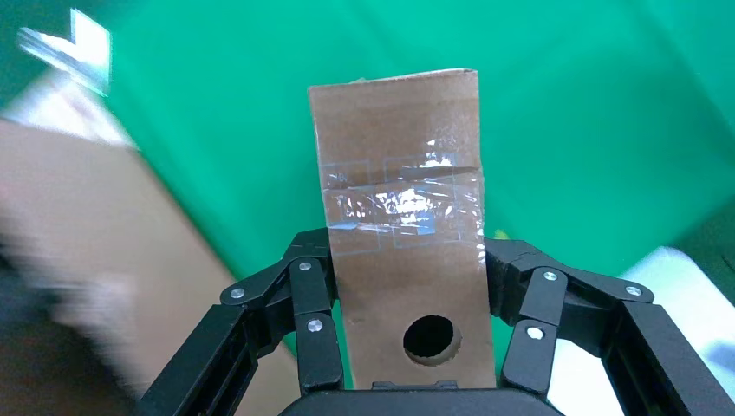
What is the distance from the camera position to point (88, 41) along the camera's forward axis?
0.402 meters

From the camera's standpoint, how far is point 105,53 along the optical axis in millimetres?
404

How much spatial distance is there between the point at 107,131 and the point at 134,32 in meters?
0.111

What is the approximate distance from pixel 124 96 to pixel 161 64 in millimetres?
54

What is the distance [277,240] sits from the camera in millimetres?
435

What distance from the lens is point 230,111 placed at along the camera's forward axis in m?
0.416

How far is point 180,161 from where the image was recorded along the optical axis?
0.422 meters

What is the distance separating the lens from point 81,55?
40.3cm

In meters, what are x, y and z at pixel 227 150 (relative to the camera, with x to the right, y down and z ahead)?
(-0.158, -0.070, 0.421)

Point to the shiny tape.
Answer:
[403, 209]

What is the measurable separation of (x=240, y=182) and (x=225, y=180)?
0.055ft

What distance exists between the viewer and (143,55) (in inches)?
15.99

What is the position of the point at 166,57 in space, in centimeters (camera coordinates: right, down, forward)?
(-21.9, -16.9, 40.7)

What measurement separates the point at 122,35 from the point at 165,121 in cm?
10.0

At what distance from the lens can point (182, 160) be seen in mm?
421
